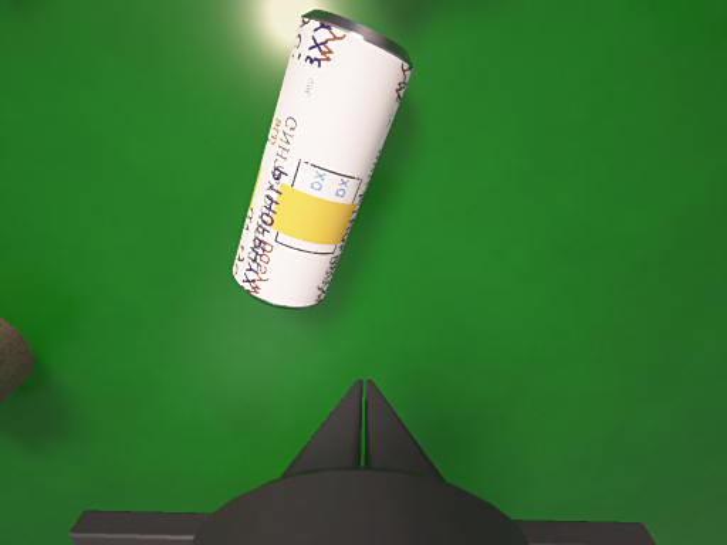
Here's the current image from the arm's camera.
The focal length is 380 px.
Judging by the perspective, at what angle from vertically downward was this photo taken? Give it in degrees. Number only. 27
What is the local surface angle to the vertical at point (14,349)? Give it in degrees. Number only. 1
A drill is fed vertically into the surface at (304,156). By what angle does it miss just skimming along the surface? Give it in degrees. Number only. 73
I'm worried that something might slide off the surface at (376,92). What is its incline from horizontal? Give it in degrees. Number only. 29
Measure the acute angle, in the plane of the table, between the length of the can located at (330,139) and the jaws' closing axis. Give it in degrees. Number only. 69
